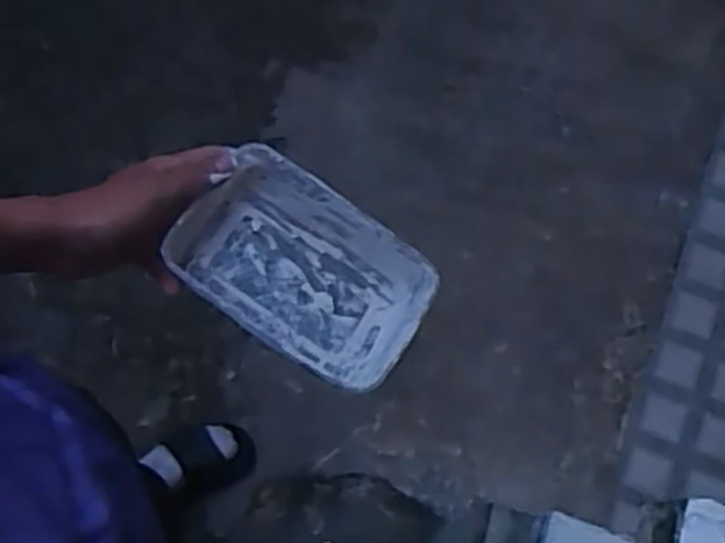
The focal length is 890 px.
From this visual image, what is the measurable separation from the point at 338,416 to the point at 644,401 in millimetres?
532

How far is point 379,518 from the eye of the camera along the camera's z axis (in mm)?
1494

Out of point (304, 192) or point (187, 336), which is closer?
point (304, 192)

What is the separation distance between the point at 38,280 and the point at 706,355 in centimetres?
121.1

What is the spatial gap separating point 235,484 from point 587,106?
98.6 centimetres

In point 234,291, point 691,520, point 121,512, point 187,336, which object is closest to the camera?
point 691,520

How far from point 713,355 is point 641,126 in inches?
17.76

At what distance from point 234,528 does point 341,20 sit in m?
1.030

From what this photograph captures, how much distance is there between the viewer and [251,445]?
1520mm

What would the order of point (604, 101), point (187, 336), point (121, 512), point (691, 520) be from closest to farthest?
point (691, 520) → point (121, 512) → point (187, 336) → point (604, 101)

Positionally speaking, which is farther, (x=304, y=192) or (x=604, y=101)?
(x=604, y=101)

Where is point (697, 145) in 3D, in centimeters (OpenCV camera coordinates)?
(62.6, -23.6, 171.9)

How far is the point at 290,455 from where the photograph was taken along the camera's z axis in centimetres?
152.0

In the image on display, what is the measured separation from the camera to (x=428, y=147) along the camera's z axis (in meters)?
1.717

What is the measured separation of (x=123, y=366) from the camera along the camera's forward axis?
1.549 m

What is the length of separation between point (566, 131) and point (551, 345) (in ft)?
1.397

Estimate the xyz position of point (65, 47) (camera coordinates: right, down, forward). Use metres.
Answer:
(-0.608, -0.461, 1.789)

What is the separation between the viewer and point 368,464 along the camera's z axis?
1.520m

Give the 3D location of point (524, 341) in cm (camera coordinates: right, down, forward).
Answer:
(28.9, 12.5, 162.7)

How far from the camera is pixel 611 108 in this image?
176.7 centimetres

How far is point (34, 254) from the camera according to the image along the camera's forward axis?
0.538 meters

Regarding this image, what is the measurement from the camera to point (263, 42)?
70.64 inches

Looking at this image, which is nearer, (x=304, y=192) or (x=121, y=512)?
(x=121, y=512)
